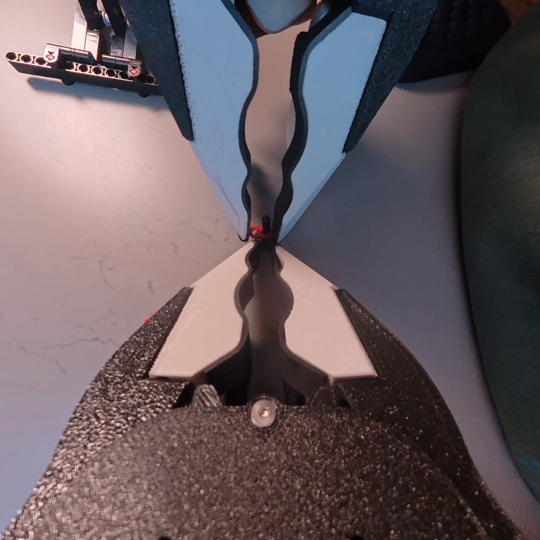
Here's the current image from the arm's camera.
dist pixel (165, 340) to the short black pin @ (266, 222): 9.6 centimeters
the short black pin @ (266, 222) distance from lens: 14.7 centimeters
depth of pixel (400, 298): 16.2 centimeters
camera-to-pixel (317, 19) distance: 7.8 centimeters
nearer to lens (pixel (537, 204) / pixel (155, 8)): Pixel (155, 8)
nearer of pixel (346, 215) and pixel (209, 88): Pixel (209, 88)
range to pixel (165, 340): 7.4 centimeters
